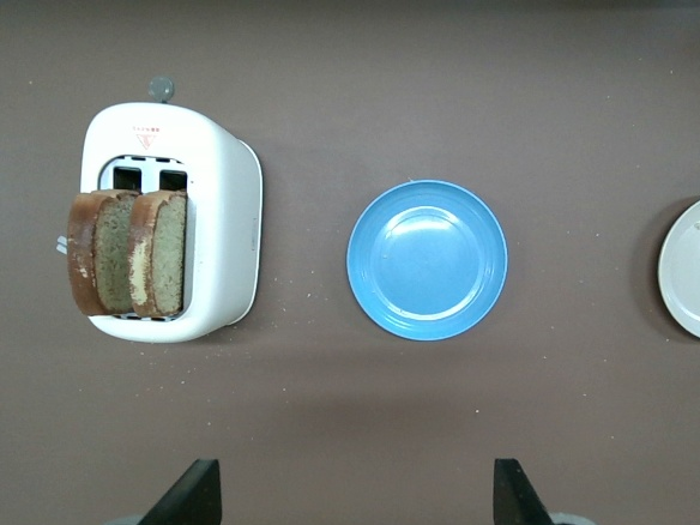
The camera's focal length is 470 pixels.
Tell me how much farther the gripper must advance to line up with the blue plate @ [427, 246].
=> Looks like 17.1 in.
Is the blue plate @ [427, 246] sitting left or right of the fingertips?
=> That's right.
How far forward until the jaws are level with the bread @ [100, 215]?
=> Roughly 8.1 in ahead of the tips.
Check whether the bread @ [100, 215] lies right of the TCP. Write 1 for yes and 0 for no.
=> 0
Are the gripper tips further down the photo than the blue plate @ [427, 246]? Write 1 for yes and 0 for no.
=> 1.
